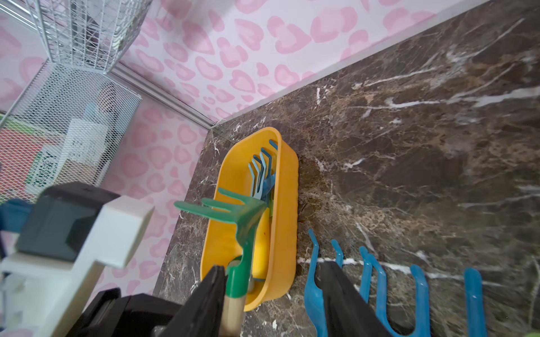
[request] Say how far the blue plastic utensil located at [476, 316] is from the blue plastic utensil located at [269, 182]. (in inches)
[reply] 10.3 inches.
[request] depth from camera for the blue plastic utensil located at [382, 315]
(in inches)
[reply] 7.1 inches.
